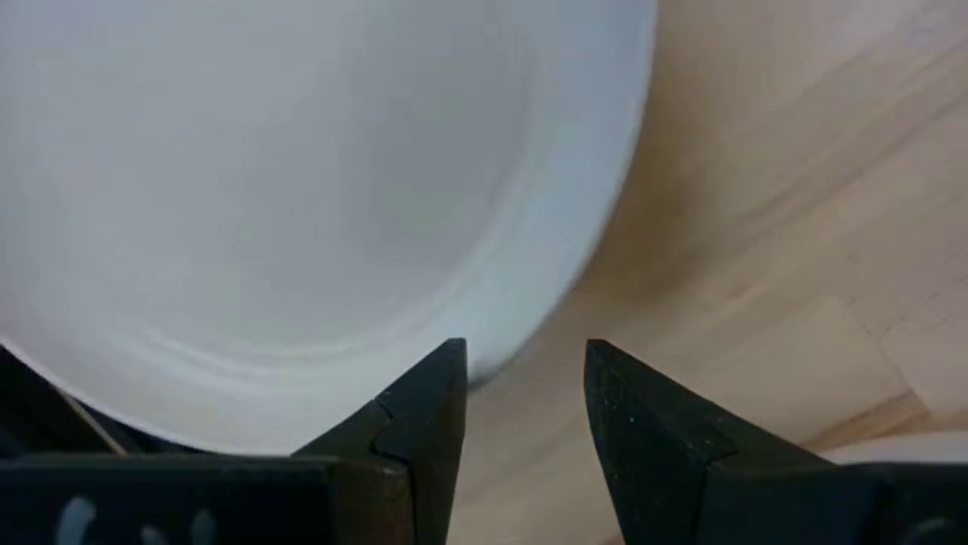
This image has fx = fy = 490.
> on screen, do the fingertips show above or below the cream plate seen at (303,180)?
The fingertips appear below the cream plate seen at (303,180) in the 2D image.
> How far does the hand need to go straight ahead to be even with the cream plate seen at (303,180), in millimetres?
It's 39 mm.
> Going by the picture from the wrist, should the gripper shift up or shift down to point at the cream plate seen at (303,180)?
I'd say up.
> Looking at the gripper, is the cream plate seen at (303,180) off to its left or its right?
Left, as far as I can tell.
